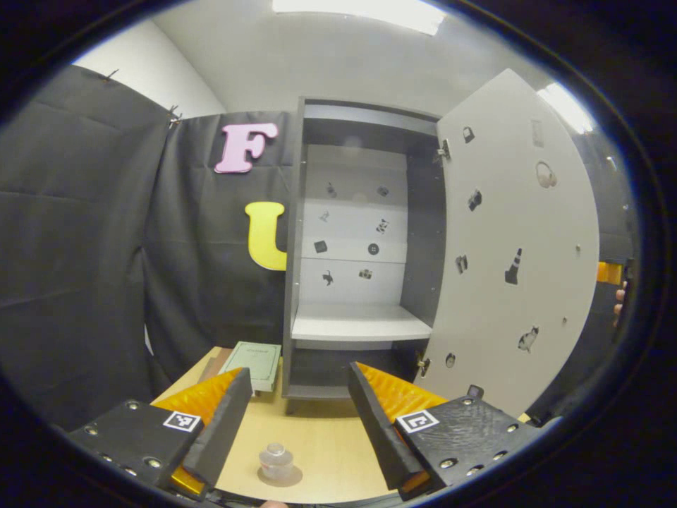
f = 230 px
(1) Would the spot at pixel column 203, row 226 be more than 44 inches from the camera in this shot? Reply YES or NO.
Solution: NO.
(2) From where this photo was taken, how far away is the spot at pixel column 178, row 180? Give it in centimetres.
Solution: Roughly 82.2 centimetres.
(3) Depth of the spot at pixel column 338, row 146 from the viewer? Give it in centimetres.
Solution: Roughly 75.7 centimetres.
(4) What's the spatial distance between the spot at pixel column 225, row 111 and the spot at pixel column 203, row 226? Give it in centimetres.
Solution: Roughly 267.8 centimetres.
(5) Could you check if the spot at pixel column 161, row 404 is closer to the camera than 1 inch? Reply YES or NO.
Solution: NO.
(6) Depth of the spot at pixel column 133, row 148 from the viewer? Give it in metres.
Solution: Roughly 0.589 metres.
